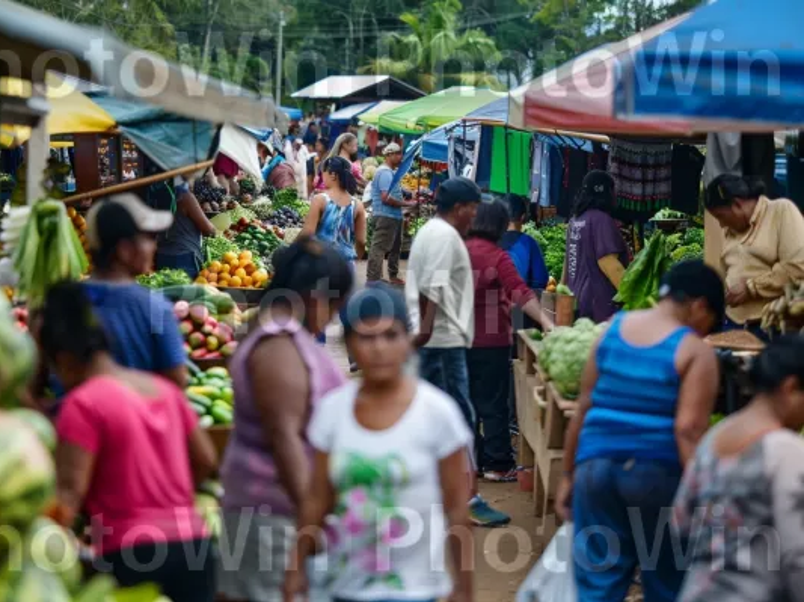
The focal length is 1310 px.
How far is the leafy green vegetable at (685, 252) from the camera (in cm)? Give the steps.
Opposite edges: (670, 255), (703, 250)
Physical span ≈ 27.1 cm
Span in the image = sqrt((703 - 670)^2 + (255 - 250)^2) = 33 px
Distance = focal length * physical span / span in the image = 1310 * 27.1 / 33 = 1075.8 cm
